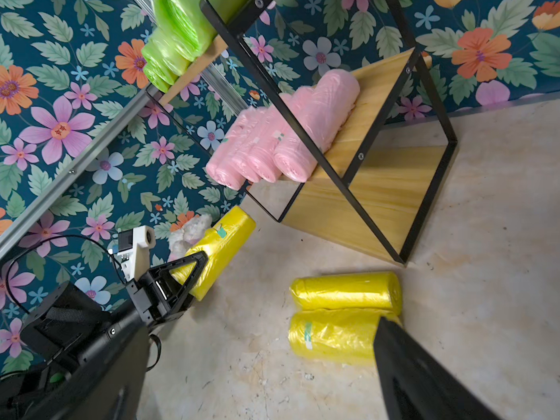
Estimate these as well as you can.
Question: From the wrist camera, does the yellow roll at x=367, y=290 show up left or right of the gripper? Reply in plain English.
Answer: Horizontally, the yellow roll at x=367, y=290 is offset from the gripper to the right.

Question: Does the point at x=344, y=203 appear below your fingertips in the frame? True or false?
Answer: False.

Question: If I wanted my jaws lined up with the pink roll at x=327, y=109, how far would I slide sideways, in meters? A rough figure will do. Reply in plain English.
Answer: For the fingers to line up with the pink roll at x=327, y=109, the hand should shift 0.08 m to the right.

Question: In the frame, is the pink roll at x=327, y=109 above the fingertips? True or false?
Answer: True.

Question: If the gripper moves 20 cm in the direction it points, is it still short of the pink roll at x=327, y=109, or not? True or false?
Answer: true

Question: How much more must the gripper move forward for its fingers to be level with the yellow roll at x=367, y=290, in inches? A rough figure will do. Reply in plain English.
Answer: To be level with the yellow roll at x=367, y=290, the gripper must still advance 7 in.

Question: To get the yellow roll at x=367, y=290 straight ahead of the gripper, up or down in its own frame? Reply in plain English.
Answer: In the gripper's frame, pointing straight at the yellow roll at x=367, y=290 requires the gripper to move down.

